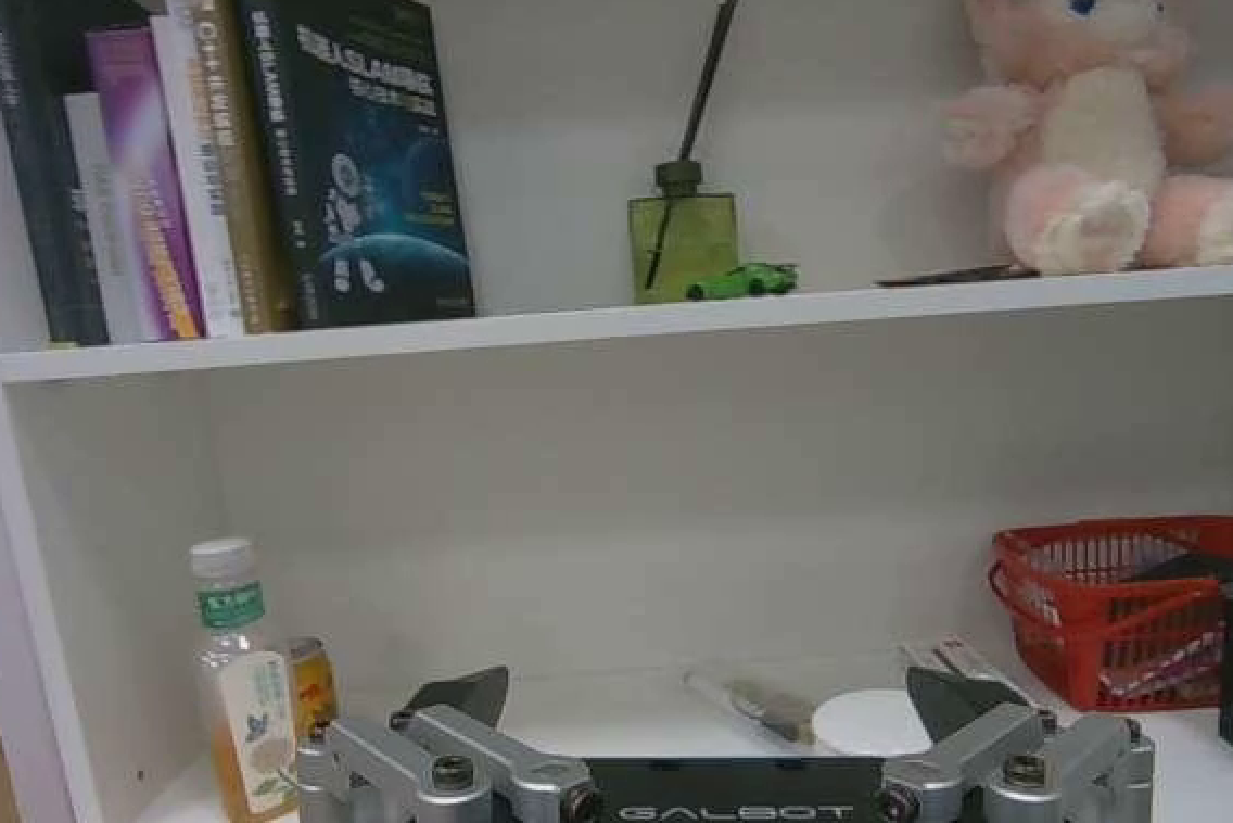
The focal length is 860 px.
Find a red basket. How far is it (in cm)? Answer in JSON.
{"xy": [1119, 643], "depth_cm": 65.5}
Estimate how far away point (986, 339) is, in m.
0.773
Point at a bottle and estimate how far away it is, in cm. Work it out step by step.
Position in the image: (244, 676)
Opposite edges: (225, 539), (263, 821)
Size in the image = √((263 - 225)² + (821 - 539)²) = 285 px
True size ≈ 20.4 cm
Depth = focal length · true size / size in the image = 860 · 20.4 / 285 = 61.6 cm
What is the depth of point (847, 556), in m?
0.813
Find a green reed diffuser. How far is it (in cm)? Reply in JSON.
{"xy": [684, 231], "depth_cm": 71.2}
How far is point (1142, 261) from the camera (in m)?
0.637
